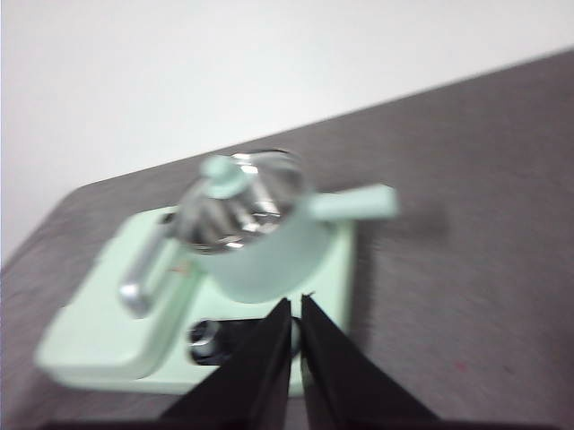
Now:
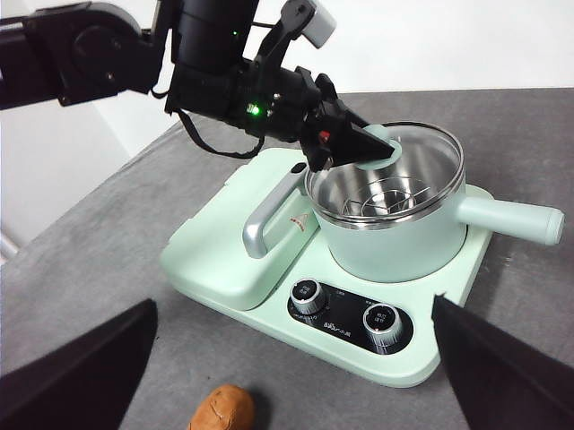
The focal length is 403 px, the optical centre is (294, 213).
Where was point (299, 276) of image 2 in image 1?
[192, 321]
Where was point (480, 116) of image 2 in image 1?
[324, 141]
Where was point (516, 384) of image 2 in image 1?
on the gripper
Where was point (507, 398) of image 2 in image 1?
on the gripper
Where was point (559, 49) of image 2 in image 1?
[367, 74]
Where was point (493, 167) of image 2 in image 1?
[345, 177]
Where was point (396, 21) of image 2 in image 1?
[232, 78]
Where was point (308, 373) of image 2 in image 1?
hidden
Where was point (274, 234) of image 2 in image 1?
[156, 288]
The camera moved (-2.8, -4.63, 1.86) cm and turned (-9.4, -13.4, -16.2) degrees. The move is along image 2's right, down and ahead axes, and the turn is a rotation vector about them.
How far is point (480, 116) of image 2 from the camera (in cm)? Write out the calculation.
Match in image 1: (324, 141)
Lens distortion: small
With the camera's turn undone = (324, 141) rotated by (9.4, 13.4, 16.2) degrees = (456, 91)
Disparity in y = 91 - 116 = -25 px
Pixels from centre = 91 - 213 = -122 px
Depth = (focal length · move down - pixels from centre · move ahead) / disparity = (403 · (-4.63) - (-122) · 1.86) / (-25) = (-1865.89 - (-226.92)) / (-25) = -1638.97 / (-25) = 65.6 cm
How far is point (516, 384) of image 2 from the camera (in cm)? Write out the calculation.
Match in image 1: it moves with the camera, so can't triangulate
Estimated depth ≈ 8.2 cm
